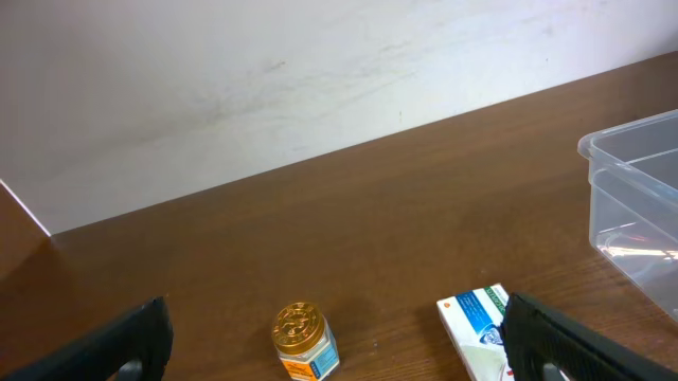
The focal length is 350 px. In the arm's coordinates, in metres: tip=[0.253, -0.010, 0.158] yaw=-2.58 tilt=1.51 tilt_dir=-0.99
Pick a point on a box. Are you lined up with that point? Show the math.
Box: at (471, 311)
Going straight down, the gripper lands: below the picture
Gap right in the picture ≈ 0.060 m
Gap up in the picture ≈ 0.105 m
Picture right, in the arm's axes = (cos(yaw), sin(yaw)) = (cos(-2.58), sin(-2.58)) = (-0.846, -0.533)
Picture up, in the arm's axes = (-sin(yaw), cos(yaw)) = (0.533, -0.846)
Move = gap right × picture right + gap up × picture up = 0.060 × (-0.846, -0.533) + 0.105 × (0.533, -0.846) = (0.005, -0.121) m
New position = tip + move = (0.253, -0.010) + (0.005, -0.121) = (0.258, -0.131) m
Length of the move = √(0.005² + (-0.121)²) = 0.121 m
Lined up (within 0.02 m)? 0.121 ≥ 0.02, so no
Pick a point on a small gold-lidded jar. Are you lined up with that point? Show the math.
Small gold-lidded jar: at (304, 343)
Going straight down, the gripper lands: below the picture
Gap right in the picture ≈ -0.057 m
Gap up in the picture ≈ 0.086 m
Picture right, in the arm's axes = (cos(yaw), sin(yaw)) = (cos(-2.58), sin(-2.58)) = (-0.846, -0.533)
Picture up, in the arm's axes = (-sin(yaw), cos(yaw)) = (0.533, -0.846)
Move = gap right × picture right + gap up × picture up = -0.057 × (-0.846, -0.533) + 0.086 × (0.533, -0.846) = (0.094, -0.042) m
New position = tip + move = (0.253, -0.010) + (0.094, -0.042) = (0.347, -0.052) m
Length of the move = √(0.094² + (-0.042)²) = 0.103 m
Lined up (within 0.02 m)? 0.103 ≥ 0.02, so no
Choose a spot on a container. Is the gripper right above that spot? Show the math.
Container: at (629, 151)
Going straight down, the gripper lands: below the picture
Gap right in the picture ≈ 0.213 m
Gap up in the picture ≈ 0.183 m
Picture right, in the arm's axes = (cos(yaw), sin(yaw)) = (cos(-2.58), sin(-2.58)) = (-0.846, -0.533)
Picture up, in the arm's axes = (-sin(yaw), cos(yaw)) = (0.533, -0.846)
Move = gap right × picture right + gap up × picture up = 0.213 × (-0.846, -0.533) + 0.183 × (0.533, -0.846) = (-0.083, -0.268) m
New position = tip + move = (0.253, -0.010) + (-0.083, -0.268) = (0.170, -0.278) m
Length of the move = √((-0.083)² + (-0.268)²) = 0.281 m
Lined up (within 0.02 m)? 0.281 ≥ 0.02, so no
